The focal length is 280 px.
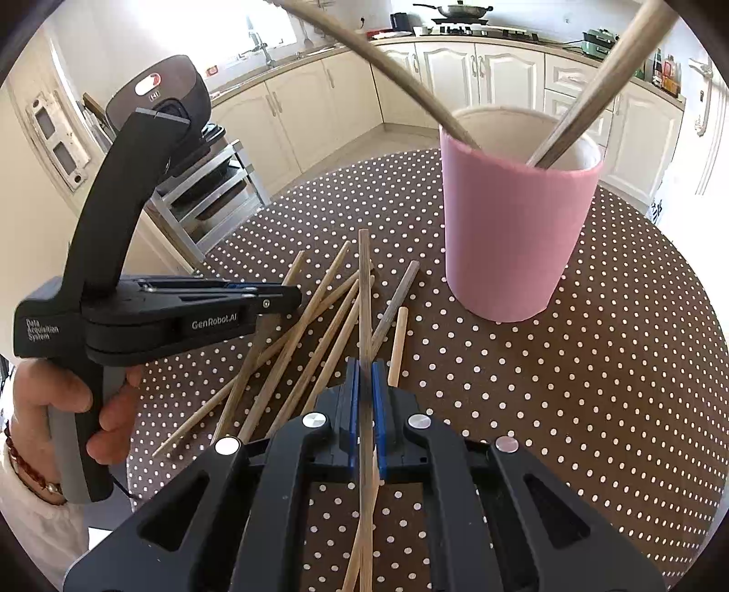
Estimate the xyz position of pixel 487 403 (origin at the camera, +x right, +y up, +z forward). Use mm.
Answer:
(73, -60, 144)

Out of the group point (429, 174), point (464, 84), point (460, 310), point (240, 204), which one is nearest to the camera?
point (460, 310)

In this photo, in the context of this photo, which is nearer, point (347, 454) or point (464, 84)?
point (347, 454)

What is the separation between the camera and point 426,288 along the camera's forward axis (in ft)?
0.645

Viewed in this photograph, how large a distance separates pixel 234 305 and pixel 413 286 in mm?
121

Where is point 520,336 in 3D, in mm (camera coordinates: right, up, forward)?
(103, -24, 161)

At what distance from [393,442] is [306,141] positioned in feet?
5.682

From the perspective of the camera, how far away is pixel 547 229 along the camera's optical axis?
0.105 meters

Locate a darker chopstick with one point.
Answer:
[364, 291]

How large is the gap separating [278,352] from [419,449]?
13.7 centimetres

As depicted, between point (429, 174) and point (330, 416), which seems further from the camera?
point (429, 174)

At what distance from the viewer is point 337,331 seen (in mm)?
189

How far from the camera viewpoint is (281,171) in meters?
1.447

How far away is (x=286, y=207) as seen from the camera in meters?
0.292

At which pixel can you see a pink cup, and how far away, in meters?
(515, 227), 0.111 meters

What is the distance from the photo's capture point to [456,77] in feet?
3.891

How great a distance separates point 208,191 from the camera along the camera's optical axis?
2.332ft

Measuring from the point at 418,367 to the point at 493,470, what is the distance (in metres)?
0.108

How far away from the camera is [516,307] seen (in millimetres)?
156
